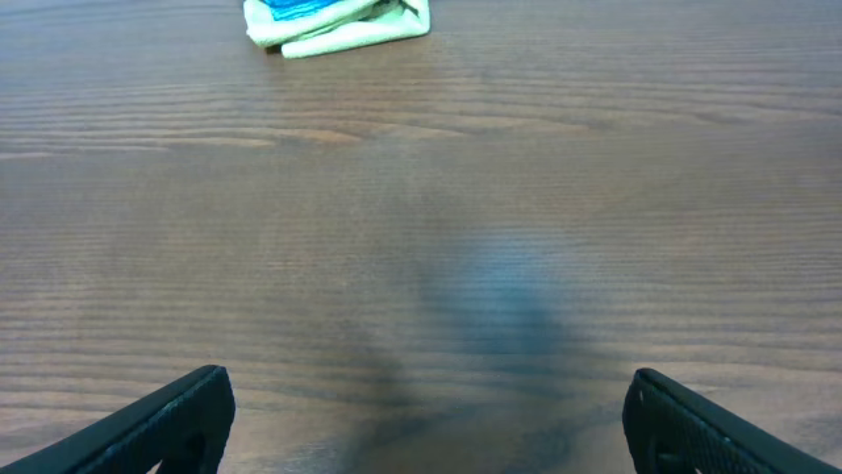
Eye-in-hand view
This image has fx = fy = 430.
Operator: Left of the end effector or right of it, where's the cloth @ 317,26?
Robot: left
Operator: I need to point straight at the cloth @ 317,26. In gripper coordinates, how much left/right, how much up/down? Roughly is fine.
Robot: 3 in to the left / 3 in up
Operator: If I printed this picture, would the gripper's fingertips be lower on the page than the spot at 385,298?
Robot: yes
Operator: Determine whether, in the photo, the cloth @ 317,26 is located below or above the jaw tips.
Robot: above
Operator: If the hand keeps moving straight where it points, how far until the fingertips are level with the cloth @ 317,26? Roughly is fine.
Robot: 13 in
